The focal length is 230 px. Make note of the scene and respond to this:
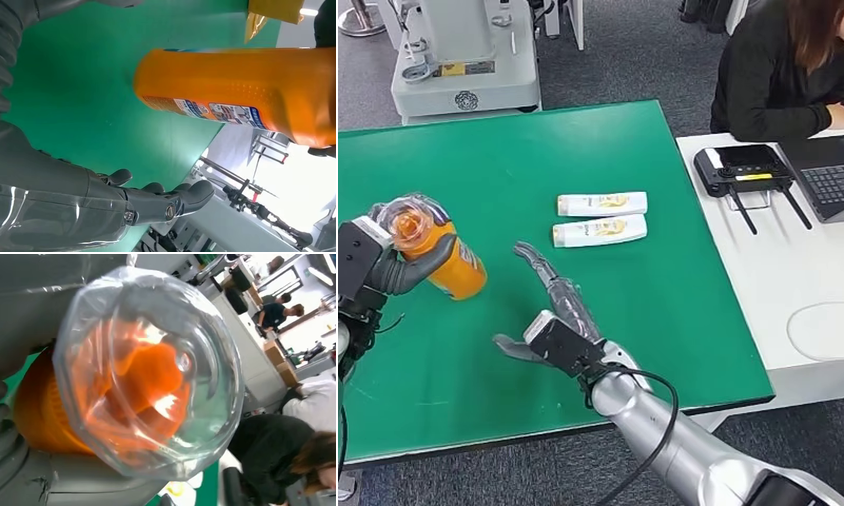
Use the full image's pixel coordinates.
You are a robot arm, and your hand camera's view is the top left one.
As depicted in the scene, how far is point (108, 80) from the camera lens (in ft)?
1.14

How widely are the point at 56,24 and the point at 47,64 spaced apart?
0.154ft

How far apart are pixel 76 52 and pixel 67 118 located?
93 mm

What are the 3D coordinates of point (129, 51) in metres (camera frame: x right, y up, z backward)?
(-0.061, 0.117, -0.354)

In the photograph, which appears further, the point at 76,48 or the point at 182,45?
the point at 182,45

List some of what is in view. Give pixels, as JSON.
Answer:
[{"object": "bottle", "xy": [249, 89]}]

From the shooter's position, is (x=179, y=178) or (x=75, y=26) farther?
(x=179, y=178)

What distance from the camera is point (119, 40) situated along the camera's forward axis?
33.1 centimetres

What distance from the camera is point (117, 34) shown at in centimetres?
32.3

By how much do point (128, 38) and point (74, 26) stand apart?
92 mm

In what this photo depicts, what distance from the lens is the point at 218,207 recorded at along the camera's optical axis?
147.6 centimetres

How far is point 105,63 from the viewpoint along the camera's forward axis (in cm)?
32.8

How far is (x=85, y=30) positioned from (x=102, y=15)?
1.23 inches

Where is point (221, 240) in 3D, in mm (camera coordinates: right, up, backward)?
(323, -686, -1351)

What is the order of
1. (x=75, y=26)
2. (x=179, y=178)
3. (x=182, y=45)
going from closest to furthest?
(x=75, y=26), (x=182, y=45), (x=179, y=178)

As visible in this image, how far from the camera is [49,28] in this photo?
0.25 meters

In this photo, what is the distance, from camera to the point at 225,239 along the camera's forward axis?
4.423ft

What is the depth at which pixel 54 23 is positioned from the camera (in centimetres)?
25.0
